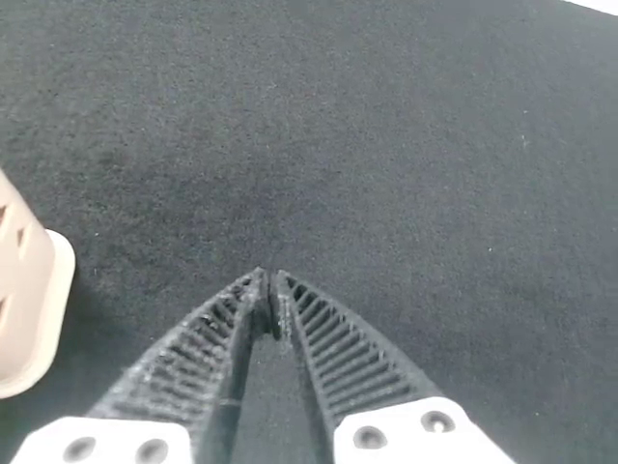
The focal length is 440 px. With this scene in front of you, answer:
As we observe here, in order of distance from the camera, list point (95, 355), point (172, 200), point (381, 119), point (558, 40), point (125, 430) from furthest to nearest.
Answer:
point (558, 40)
point (381, 119)
point (172, 200)
point (95, 355)
point (125, 430)

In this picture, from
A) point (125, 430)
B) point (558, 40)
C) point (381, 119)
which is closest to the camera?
point (125, 430)

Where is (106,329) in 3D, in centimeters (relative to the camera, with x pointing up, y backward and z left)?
(-4.5, -19.2, 8.6)

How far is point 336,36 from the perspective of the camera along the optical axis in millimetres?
290

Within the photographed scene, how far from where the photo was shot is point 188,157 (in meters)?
0.23

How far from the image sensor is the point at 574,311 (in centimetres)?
22.6

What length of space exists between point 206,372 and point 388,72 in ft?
0.80

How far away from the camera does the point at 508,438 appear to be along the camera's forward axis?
195 millimetres

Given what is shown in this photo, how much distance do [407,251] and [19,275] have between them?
6.74 inches

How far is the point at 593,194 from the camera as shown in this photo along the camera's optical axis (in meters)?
0.26

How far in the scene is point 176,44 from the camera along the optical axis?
268mm

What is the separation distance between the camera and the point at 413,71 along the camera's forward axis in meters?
0.29

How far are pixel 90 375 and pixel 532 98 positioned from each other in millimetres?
300

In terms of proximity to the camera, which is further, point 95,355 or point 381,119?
point 381,119

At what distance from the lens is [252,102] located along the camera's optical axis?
0.842ft

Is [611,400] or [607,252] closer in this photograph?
[611,400]

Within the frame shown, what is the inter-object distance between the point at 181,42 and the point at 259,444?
22.8 centimetres

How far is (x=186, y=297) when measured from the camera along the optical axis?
202 mm

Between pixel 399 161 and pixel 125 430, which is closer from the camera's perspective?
pixel 125 430

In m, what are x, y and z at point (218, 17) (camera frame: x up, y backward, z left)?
(0.134, -0.283, 0.055)

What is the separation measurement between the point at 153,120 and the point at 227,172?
52 mm

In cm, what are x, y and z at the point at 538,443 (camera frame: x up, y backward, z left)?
(-9.7, -19.6, -10.5)

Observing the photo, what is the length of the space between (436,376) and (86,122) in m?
0.22
